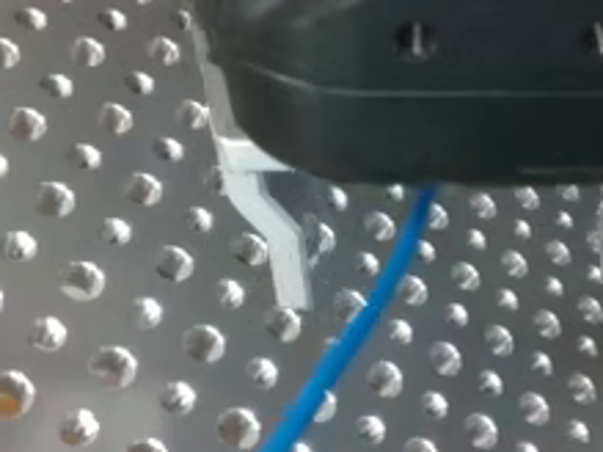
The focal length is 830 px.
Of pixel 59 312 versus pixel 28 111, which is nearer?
pixel 59 312

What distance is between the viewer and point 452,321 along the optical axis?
8.85 inches

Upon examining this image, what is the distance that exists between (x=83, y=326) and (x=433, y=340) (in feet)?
0.282

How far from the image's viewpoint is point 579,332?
0.775ft

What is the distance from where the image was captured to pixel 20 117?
19.8cm

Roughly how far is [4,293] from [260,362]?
54mm

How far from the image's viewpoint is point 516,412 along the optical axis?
0.211 metres

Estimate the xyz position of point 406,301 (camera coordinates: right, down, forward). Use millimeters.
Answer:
(27, 20, 216)

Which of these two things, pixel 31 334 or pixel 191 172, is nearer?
pixel 31 334

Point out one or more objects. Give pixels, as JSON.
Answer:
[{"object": "cable", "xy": [359, 329]}]

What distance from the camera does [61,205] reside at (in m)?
0.192

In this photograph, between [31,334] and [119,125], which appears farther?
[119,125]

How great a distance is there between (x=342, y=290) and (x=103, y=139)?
2.64 inches

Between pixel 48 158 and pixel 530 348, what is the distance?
0.132 metres

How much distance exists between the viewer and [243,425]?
18.0 centimetres

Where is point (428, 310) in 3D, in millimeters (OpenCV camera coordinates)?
(33, 22, 217)

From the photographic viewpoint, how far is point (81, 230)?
0.620ft

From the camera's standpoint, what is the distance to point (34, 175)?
7.53 inches
